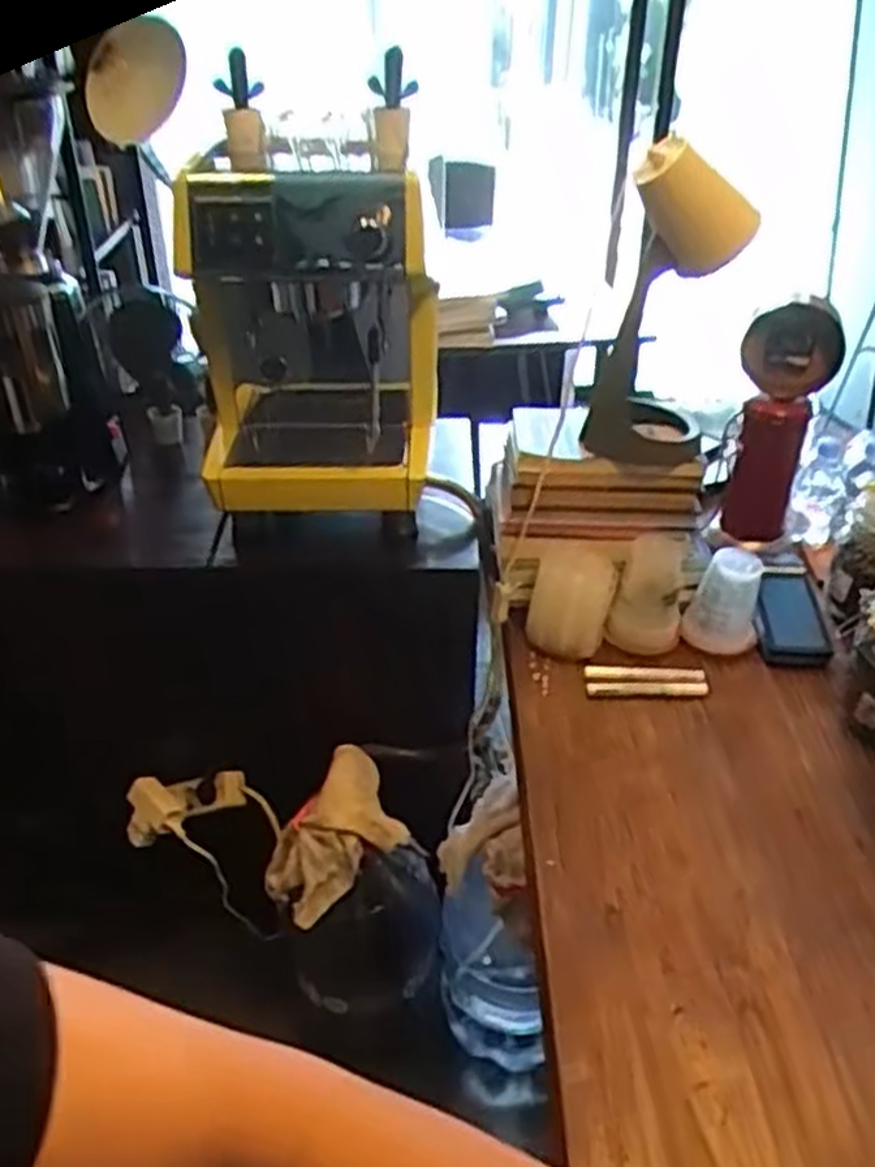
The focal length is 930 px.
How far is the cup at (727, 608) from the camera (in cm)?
118.0
